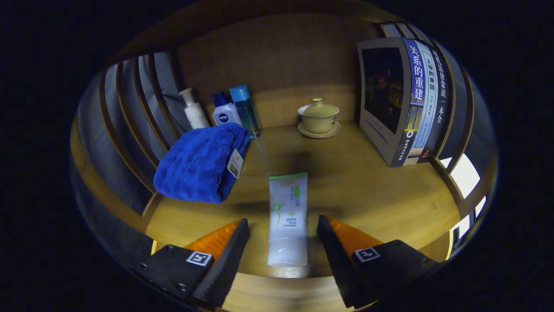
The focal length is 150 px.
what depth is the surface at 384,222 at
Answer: Its depth is about 5.0 in.
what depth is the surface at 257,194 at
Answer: Its depth is about 8.3 in.
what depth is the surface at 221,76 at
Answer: Its depth is about 12.0 in.
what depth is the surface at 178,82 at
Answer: Its depth is about 11.4 in.
